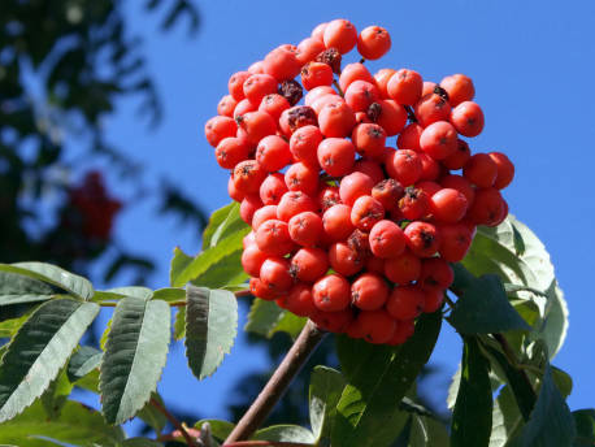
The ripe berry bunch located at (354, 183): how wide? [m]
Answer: 0.084 m
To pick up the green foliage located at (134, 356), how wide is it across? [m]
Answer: 0.015 m
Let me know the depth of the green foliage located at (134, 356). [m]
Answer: 0.321 m
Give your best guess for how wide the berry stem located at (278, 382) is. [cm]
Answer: 0.6 cm
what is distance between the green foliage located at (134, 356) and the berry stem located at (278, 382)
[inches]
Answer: 2.0 in
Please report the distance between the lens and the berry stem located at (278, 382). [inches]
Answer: 14.0 in
